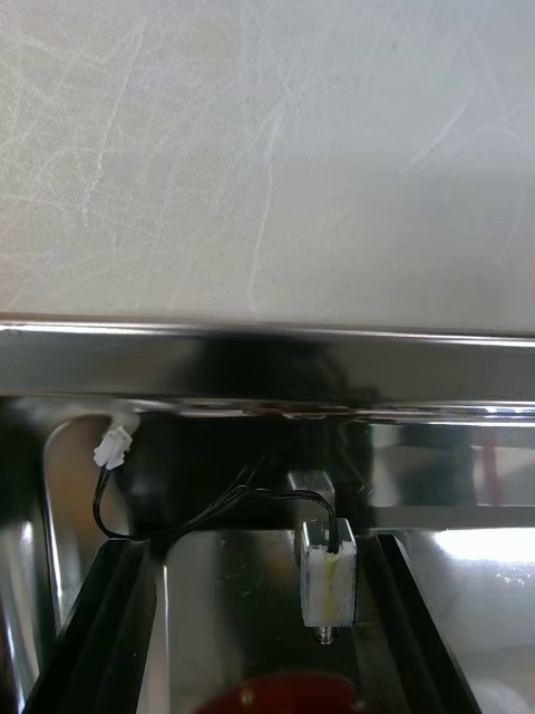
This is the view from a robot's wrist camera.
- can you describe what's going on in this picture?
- a small boxy metal and white part with black wires is near two dark gripper fingers, over a shiny metal surface. the wires run left to a little white connector. above the metal edge is a pale, scratched-up surface, and something red and rounded pokes in at the bottom.
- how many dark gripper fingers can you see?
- two
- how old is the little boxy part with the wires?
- can't tell from the photo
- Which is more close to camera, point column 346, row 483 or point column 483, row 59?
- point column 483, row 59
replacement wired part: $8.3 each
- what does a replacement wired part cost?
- it costs $8.3.
